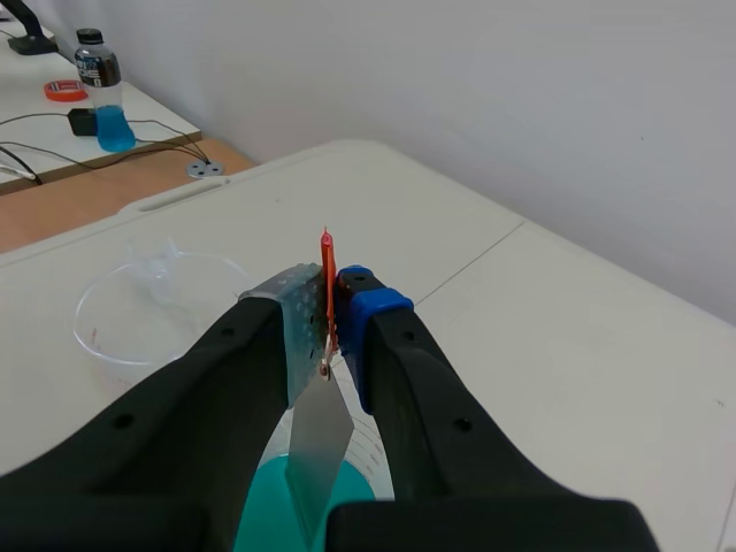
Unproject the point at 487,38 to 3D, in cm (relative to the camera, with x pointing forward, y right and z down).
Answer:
(54.1, 13.6, -28.5)

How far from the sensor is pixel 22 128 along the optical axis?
0.94m

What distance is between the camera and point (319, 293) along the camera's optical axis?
0.407 feet

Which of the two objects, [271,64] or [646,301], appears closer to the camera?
[646,301]

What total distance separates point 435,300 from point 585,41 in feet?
1.07

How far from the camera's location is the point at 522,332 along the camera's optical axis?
405 mm

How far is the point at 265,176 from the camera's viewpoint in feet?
1.74

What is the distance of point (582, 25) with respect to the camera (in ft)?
1.55

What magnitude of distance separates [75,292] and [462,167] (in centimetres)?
49.7

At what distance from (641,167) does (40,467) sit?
0.57 metres

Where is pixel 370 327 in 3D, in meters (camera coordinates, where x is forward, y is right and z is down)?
(0.100, -0.001, 0.012)

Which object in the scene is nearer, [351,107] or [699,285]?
[699,285]

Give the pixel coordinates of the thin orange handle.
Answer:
(328, 270)

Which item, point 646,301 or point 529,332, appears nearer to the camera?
point 529,332

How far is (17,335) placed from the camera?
0.33 m

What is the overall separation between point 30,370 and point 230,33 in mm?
745

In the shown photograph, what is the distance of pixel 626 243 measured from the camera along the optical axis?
0.54 meters

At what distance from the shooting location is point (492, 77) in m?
0.56
